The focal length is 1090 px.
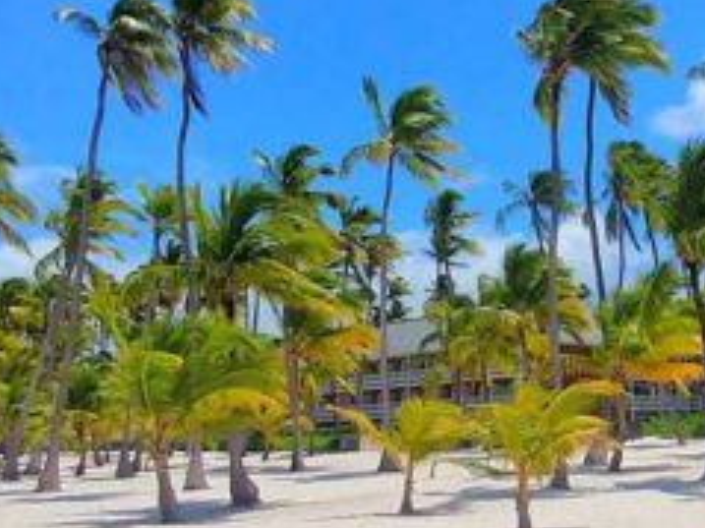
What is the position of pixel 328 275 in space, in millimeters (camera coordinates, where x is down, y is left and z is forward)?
(313, 462, 30640)

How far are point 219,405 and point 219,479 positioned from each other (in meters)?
13.5

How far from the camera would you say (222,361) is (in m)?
21.0

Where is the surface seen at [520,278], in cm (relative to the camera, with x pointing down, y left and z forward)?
(48, -547, 3493)

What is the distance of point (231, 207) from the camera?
26.2 meters

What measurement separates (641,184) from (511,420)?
1636cm

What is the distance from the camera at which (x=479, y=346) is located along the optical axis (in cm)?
3833

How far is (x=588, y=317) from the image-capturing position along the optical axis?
41048 mm

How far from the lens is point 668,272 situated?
85.6 ft

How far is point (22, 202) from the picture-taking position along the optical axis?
40.0 m

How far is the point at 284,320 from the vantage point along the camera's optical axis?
101 ft

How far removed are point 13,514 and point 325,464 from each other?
53.2 feet

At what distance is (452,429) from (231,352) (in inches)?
208

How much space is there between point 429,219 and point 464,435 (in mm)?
46089

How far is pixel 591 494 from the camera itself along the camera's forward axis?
69.6 feet

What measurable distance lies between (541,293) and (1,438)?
29.1 m

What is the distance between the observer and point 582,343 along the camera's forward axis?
4171 centimetres

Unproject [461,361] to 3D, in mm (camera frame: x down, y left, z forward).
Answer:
(3704, -4269, 41762)
